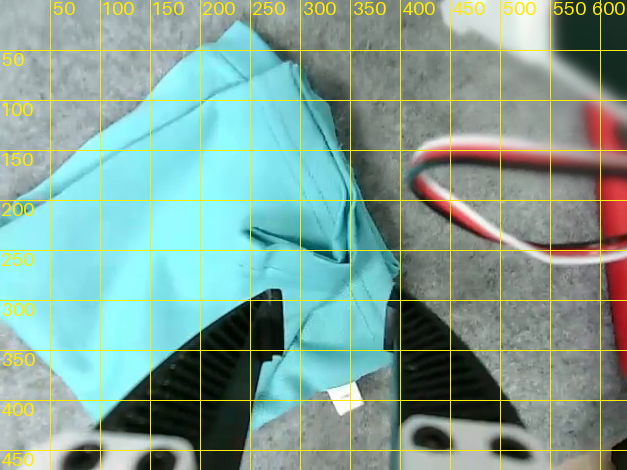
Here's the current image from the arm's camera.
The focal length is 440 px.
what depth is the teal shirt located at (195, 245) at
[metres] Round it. That's 0.21 meters.
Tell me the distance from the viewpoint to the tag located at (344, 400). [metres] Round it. 0.22 meters.
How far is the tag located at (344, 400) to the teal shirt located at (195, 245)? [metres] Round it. roughly 0.11 meters
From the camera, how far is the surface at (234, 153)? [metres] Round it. Roughly 0.20 meters.
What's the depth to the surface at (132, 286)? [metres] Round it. Maybe 0.22 meters.
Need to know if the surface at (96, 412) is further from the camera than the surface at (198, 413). Yes.
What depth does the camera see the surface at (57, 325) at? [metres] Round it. Roughly 0.22 meters.
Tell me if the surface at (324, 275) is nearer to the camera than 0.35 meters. Yes.
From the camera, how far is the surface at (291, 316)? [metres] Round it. 0.21 meters from the camera.
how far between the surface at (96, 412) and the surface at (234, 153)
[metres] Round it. About 0.15 meters apart.
